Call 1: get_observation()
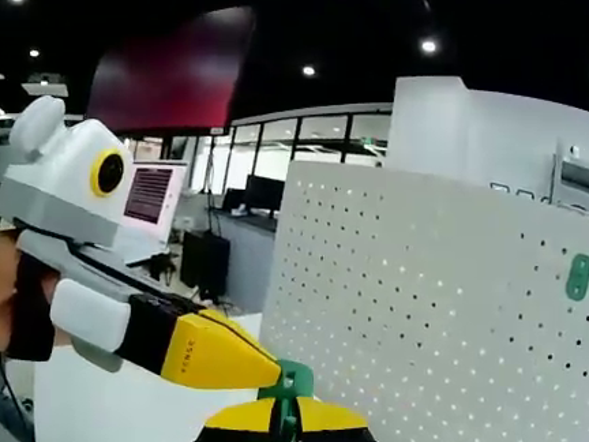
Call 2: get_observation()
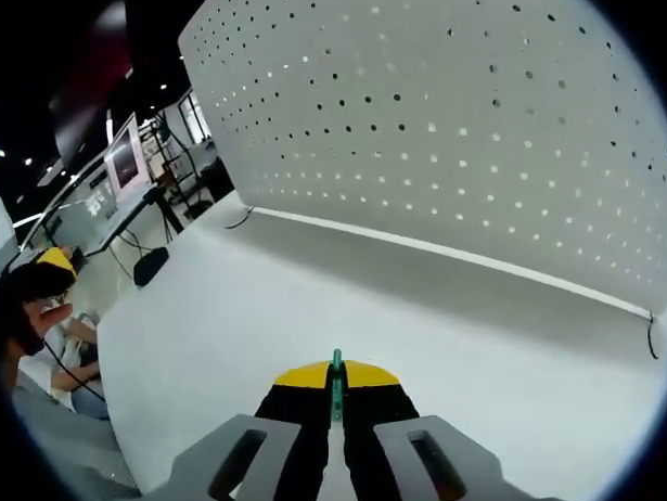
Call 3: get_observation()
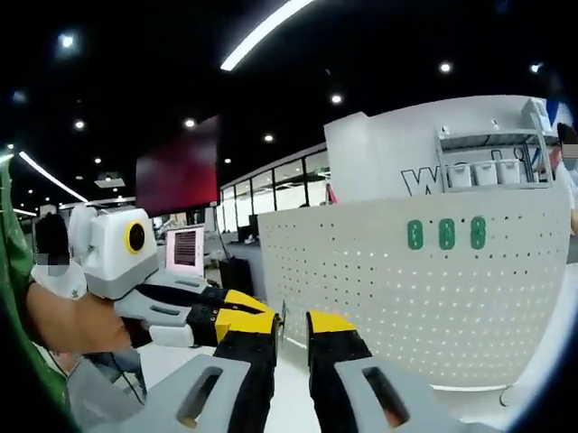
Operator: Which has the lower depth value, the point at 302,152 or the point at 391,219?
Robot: The point at 391,219
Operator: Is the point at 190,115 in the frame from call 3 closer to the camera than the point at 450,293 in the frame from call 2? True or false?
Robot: False
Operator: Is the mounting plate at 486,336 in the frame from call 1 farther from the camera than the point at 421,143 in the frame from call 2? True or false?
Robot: True
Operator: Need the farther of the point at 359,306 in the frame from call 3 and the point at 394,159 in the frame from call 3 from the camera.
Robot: The point at 394,159 in the frame from call 3
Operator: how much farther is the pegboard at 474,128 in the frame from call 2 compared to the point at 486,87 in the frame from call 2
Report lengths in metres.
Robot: 0.03m
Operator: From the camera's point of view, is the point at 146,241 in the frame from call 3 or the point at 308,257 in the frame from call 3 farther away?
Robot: The point at 308,257 in the frame from call 3
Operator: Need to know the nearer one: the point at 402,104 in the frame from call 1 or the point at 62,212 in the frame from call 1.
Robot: The point at 62,212 in the frame from call 1
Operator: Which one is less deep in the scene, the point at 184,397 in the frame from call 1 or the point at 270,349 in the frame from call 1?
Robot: The point at 184,397 in the frame from call 1
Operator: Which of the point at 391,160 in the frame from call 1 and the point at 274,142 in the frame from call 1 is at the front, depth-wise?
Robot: The point at 391,160 in the frame from call 1
